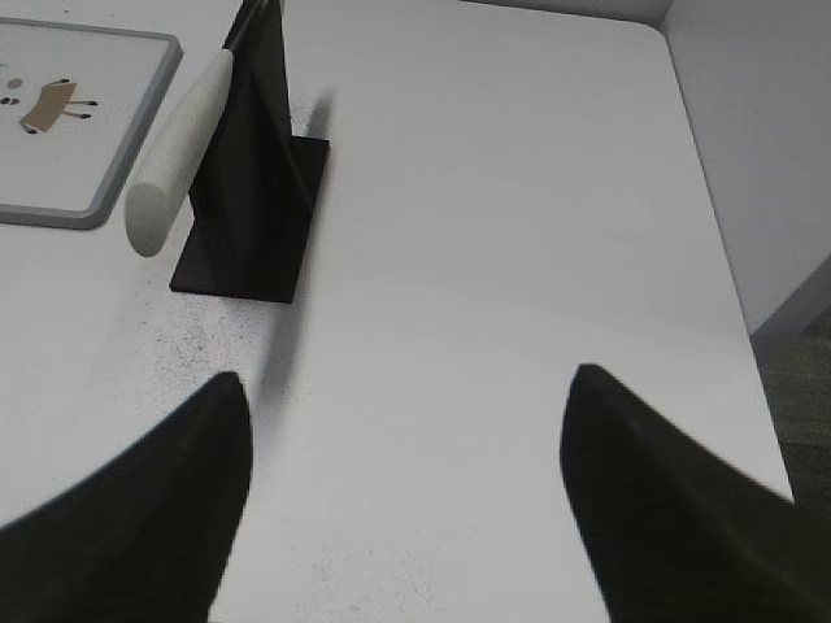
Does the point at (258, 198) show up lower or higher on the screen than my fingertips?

The point at (258, 198) is higher in the image.

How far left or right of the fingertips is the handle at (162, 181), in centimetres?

From here, 9.8 cm left.

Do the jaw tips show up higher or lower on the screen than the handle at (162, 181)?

The jaw tips are lower in the image.

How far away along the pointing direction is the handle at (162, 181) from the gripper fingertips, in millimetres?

Approx. 157 mm.

